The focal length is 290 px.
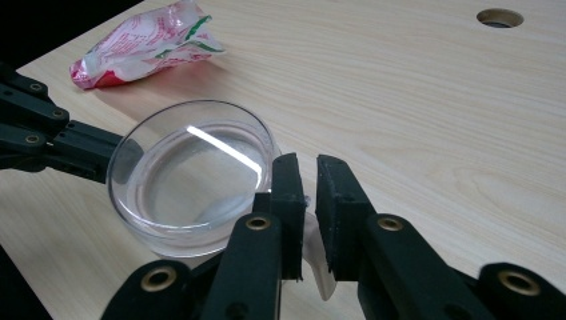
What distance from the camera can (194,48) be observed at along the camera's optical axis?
29.6 centimetres

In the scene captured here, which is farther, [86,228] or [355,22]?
[355,22]

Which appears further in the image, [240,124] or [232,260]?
[240,124]

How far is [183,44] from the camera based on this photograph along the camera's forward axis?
0.929 feet

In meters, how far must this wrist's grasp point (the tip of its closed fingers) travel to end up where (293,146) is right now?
0.157

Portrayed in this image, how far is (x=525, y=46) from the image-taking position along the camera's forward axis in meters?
0.317

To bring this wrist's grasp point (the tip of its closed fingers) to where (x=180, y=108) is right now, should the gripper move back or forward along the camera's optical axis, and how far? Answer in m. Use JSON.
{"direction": "forward", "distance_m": 0.041}

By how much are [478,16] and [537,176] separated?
9.91 inches

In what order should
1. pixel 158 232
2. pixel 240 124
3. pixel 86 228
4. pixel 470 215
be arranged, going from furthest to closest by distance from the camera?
pixel 86 228 → pixel 470 215 → pixel 240 124 → pixel 158 232

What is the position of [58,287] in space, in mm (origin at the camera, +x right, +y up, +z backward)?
(-165, -94, -212)

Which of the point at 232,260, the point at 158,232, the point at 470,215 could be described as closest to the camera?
the point at 232,260

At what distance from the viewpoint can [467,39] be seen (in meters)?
0.337

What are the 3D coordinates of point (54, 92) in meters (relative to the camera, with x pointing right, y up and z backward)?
(-0.294, 0.088, -0.370)

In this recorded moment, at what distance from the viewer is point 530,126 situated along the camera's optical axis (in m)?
0.250

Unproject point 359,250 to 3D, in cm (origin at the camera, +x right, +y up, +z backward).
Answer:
(2.1, -2.4, -7.7)

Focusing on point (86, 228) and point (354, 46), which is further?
point (354, 46)

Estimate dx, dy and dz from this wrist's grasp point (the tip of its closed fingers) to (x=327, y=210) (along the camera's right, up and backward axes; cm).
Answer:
(0.4, -0.6, 2.7)

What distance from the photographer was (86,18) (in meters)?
0.558

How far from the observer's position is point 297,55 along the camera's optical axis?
0.357 metres

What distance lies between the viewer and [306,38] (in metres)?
0.380

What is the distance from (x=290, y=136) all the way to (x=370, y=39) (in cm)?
18.6

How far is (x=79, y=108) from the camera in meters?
0.343

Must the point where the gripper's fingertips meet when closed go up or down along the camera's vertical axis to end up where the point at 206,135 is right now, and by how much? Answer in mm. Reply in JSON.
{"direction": "up", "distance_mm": 22}

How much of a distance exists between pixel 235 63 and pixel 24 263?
0.934 feet

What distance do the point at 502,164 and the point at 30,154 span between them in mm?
314

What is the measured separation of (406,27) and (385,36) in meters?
0.035

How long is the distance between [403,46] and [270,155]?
0.932 feet
